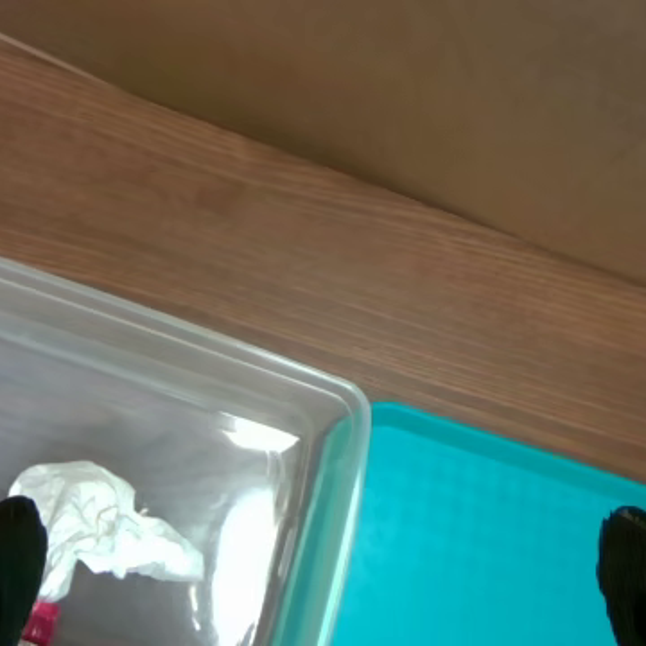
sideways + vertical offset from gripper axis to the white tissue at (101, 535)
Answer in a sentence.
The sideways and vertical offset from the gripper's axis to the white tissue at (101, 535) is 12.0 centimeters to the left and 16.8 centimeters down.
how far is the hand from the teal tray at (485, 512) at the finger tips
Answer in a sentence.
From the end effector fingertips to the teal tray at (485, 512) it is 36.7 centimeters.
What's the approach distance from the fingertips to the white tissue at (101, 535)? Answer in a sentence.
In the pointing direction, the distance still to close between the jaws and the white tissue at (101, 535) is 16.0 centimeters.
